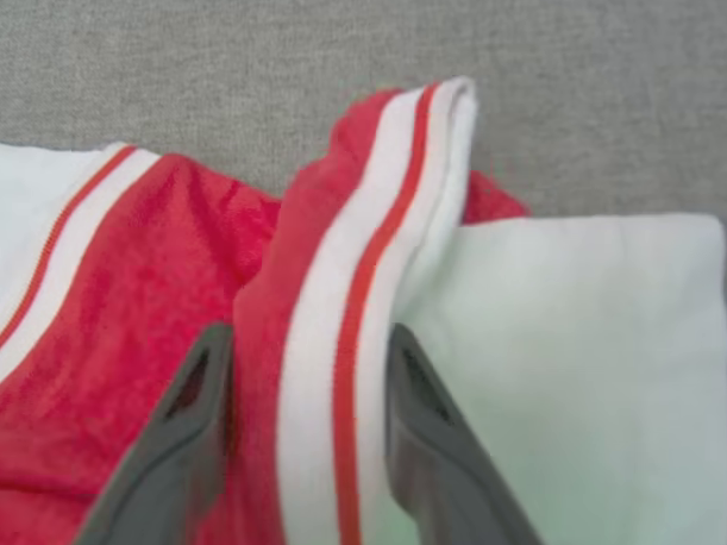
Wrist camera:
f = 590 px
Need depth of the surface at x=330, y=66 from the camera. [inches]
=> That's 6.8 in.
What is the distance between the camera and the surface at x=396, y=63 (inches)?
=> The surface at x=396, y=63 sits about 6.8 in away.
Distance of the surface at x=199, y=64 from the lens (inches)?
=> Its depth is about 7.0 in.
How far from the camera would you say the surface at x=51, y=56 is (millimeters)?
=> I'd estimate 184 mm.
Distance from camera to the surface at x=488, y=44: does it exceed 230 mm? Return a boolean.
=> False
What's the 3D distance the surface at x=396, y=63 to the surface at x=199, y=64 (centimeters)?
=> 6.0 cm or so.
